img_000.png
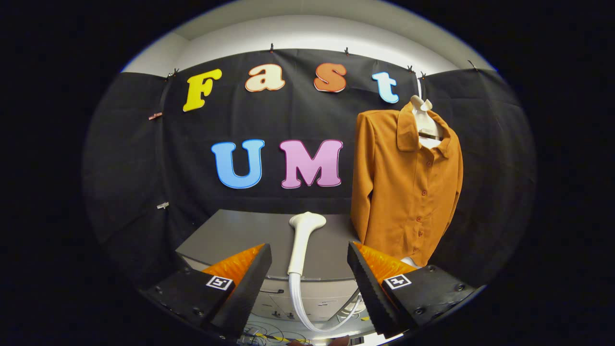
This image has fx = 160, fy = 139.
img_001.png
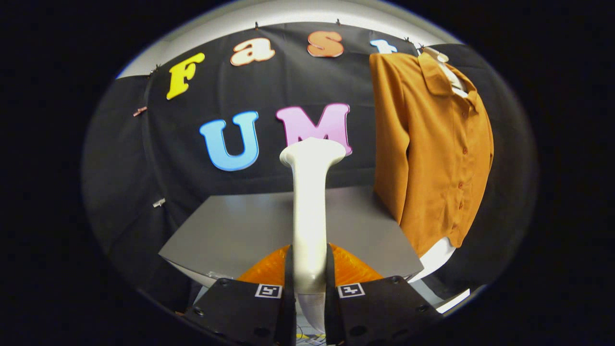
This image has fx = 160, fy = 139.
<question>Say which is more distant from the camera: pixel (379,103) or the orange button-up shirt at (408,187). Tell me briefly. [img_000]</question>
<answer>Pixel (379,103).</answer>
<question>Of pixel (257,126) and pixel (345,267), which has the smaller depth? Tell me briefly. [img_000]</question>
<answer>Closer: pixel (345,267)</answer>
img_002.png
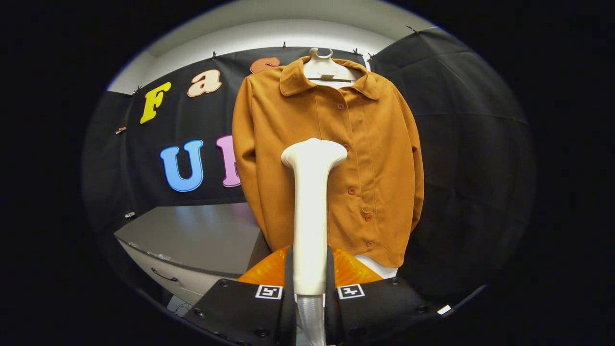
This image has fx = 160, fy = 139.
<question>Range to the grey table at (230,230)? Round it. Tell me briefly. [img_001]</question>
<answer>30 centimeters.</answer>
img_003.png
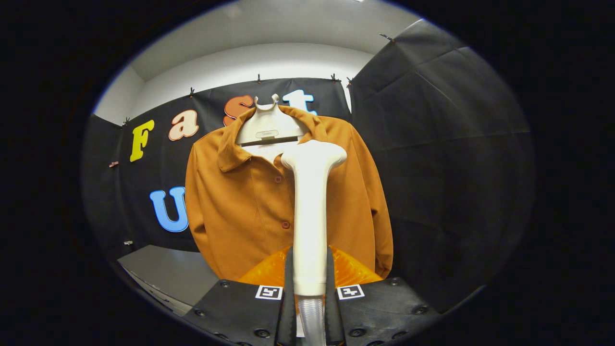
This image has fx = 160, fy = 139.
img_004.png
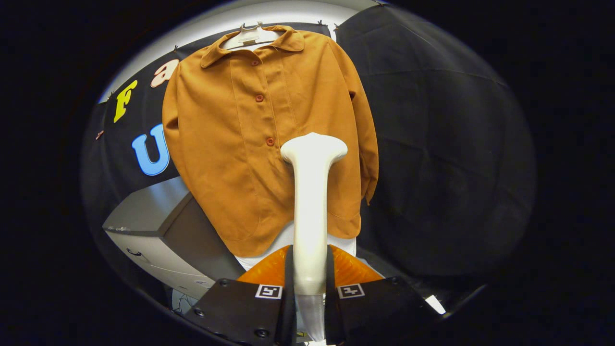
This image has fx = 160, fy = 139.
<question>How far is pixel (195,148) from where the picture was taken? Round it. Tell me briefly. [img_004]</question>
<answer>Approximately 23 centimeters.</answer>
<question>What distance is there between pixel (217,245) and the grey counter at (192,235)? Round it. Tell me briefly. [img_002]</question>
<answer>Around 9 centimeters, point to point.</answer>
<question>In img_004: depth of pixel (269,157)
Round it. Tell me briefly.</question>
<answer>Maybe 28 centimeters.</answer>
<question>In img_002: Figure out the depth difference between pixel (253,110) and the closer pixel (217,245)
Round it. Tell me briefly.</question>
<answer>Roughly 5 centimeters farther from the camera.</answer>
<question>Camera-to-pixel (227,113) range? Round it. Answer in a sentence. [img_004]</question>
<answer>The camera is 23 centimeters from pixel (227,113).</answer>
